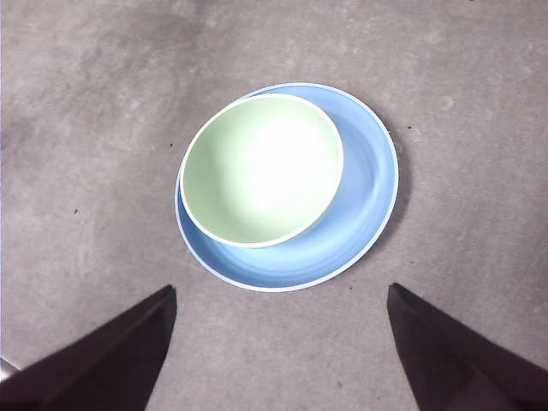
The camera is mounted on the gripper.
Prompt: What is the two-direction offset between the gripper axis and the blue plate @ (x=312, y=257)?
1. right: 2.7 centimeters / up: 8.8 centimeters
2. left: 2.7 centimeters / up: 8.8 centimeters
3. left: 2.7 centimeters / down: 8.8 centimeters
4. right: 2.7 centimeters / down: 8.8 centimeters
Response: 4

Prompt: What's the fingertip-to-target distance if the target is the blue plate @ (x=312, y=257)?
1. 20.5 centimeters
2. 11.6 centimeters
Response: 1

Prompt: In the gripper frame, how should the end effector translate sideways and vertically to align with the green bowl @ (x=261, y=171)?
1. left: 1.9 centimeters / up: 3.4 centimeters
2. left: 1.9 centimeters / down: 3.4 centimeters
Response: 2

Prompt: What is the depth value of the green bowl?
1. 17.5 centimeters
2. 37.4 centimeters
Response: 2

